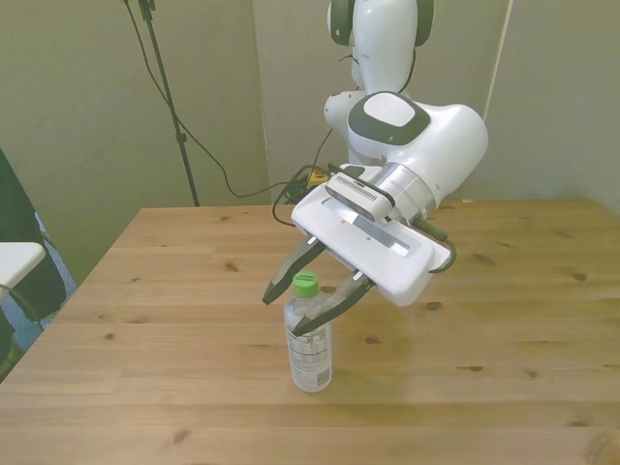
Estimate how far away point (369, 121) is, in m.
0.47
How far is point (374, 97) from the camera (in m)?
0.50
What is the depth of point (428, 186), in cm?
44.0
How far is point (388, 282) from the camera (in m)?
0.39
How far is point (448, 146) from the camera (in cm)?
44.7
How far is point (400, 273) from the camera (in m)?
0.39
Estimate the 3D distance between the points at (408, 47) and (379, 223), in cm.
33.3
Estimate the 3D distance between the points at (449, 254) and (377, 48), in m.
0.38
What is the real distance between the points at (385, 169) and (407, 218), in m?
0.07
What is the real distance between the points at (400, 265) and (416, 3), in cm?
44.4
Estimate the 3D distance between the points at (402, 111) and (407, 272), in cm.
20.6
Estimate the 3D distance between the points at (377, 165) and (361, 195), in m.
0.07
